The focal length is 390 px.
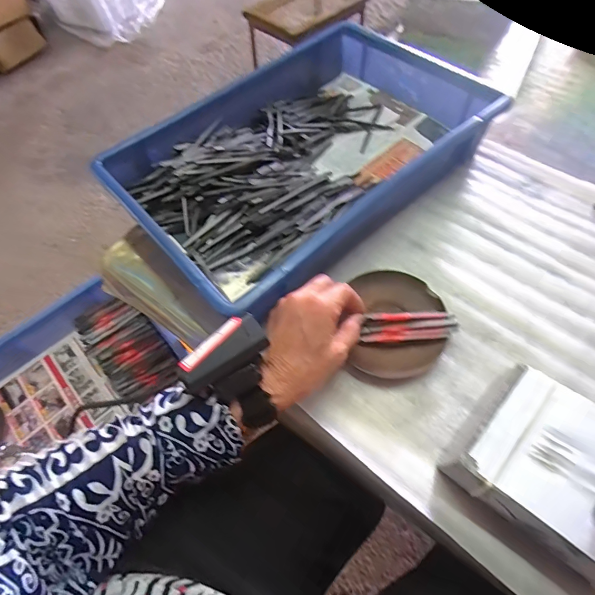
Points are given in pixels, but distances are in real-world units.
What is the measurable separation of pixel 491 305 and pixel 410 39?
550mm

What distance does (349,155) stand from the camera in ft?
1.727

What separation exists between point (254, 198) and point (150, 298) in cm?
16.3

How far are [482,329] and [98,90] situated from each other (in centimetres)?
192.3

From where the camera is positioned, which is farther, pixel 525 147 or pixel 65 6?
pixel 65 6

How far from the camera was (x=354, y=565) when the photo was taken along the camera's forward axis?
0.766 m

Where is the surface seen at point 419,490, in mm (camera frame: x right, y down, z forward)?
(101, 160, 320)

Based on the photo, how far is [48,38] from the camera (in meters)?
1.763

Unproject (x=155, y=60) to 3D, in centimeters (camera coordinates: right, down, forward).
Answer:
(-63.1, -104.8, 171.2)

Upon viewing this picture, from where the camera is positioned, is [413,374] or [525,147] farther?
[525,147]

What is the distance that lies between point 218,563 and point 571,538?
0.307 m

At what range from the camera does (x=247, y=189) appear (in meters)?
0.458

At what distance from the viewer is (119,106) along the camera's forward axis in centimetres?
172.8

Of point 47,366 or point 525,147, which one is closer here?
point 525,147

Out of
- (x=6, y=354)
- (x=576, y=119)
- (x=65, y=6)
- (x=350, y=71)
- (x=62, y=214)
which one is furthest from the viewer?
(x=65, y=6)

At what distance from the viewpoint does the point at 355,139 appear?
54.0cm

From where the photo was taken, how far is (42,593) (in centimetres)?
23.9

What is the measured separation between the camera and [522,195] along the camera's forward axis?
0.472m

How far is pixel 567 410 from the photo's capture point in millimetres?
289

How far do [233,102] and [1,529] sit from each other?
49.0 centimetres

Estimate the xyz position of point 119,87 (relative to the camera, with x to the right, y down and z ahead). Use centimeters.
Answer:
(-79.6, -93.7, 172.6)

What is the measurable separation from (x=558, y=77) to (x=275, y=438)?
662mm

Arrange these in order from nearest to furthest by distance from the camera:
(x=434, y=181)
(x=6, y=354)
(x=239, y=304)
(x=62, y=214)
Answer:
(x=239, y=304) < (x=434, y=181) < (x=6, y=354) < (x=62, y=214)
